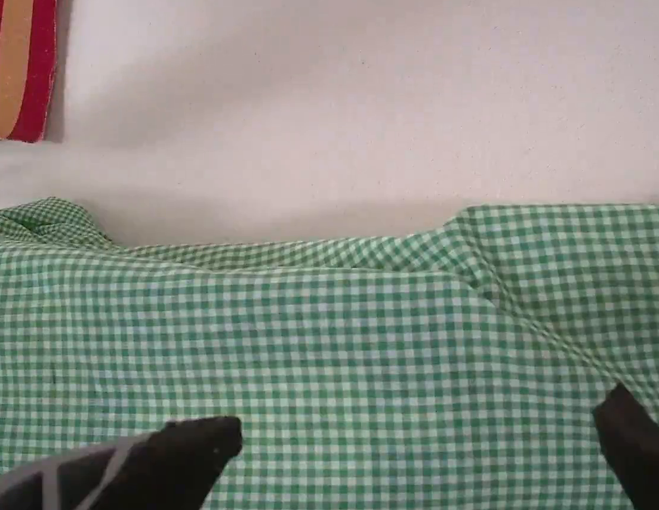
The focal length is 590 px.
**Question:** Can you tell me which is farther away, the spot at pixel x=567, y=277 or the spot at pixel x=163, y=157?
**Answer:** spot at pixel x=163, y=157

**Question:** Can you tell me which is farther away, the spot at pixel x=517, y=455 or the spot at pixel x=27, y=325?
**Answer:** spot at pixel x=27, y=325

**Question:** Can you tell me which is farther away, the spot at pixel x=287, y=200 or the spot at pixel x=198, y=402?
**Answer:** spot at pixel x=287, y=200

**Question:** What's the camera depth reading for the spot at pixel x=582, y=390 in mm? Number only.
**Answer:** 210

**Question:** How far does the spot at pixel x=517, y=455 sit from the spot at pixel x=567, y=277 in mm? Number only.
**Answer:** 74

